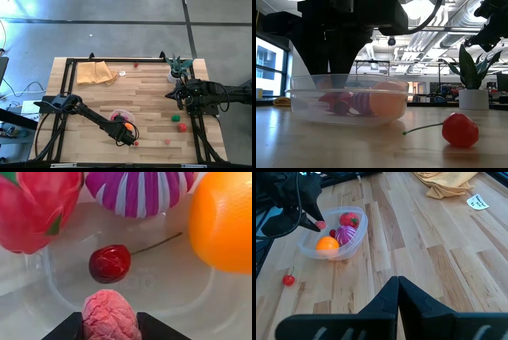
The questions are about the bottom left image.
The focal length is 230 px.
* **fingertip plane to the dark cherry at column 110, row 264:** 1.8 cm.
* **gripper line to the dark cherry at column 110, row 264, vertical (wrist cam):** Up 2.4 cm.
* **end effector proximity winner the pink wrinkled fruit at column 110, row 328 vs the red dragon fruit at column 27, row 196:** The pink wrinkled fruit.
